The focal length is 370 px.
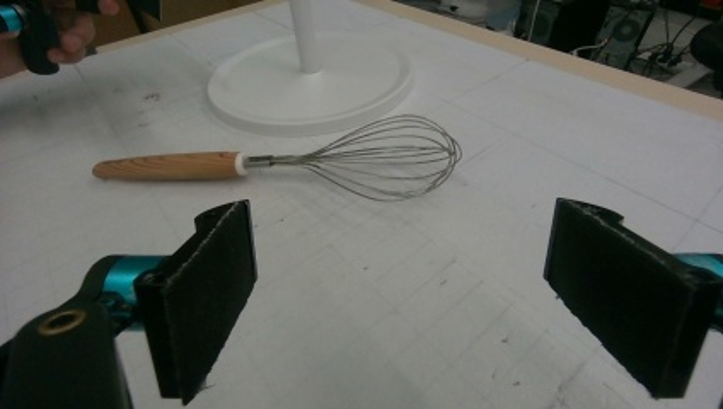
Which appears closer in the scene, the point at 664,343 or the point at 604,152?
the point at 664,343

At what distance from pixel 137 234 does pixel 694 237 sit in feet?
1.129

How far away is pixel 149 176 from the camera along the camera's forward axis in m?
0.274

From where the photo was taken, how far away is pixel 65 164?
1.003 ft

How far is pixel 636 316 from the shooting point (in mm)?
71

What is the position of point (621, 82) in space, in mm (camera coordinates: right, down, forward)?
(253, -118, 358)

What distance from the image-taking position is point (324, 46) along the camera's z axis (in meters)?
0.423

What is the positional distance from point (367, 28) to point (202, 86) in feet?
0.750

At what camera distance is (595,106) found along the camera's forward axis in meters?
0.321

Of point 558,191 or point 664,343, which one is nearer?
point 664,343

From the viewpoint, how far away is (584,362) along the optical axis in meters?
0.169

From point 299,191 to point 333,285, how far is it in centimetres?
8.4

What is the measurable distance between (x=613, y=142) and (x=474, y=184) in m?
0.122

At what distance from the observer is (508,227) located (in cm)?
22.9

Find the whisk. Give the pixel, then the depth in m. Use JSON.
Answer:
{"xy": [282, 162], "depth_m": 0.276}

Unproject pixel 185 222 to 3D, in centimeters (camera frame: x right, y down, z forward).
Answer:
(-11.9, 1.2, 24.9)

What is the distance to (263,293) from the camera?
205 mm

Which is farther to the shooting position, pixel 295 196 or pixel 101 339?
pixel 295 196
